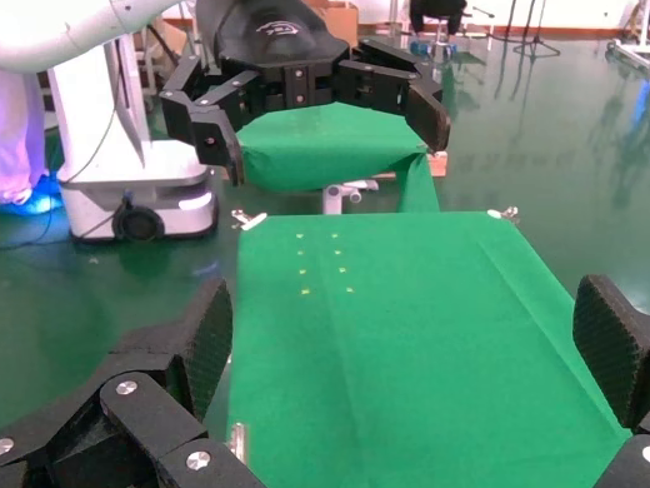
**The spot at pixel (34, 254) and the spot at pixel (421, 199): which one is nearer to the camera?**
The spot at pixel (421, 199).

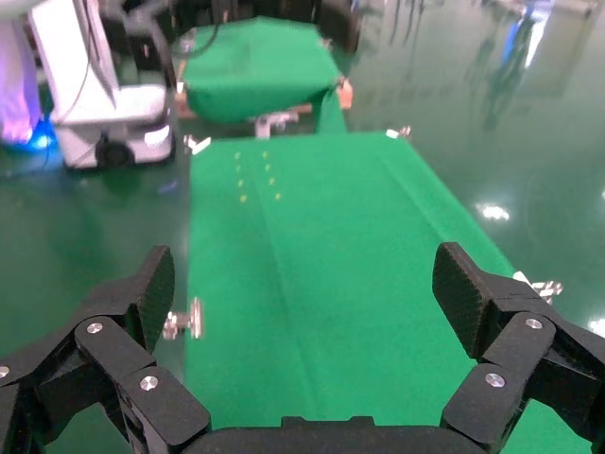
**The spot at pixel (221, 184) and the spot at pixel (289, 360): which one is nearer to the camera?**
The spot at pixel (289, 360).

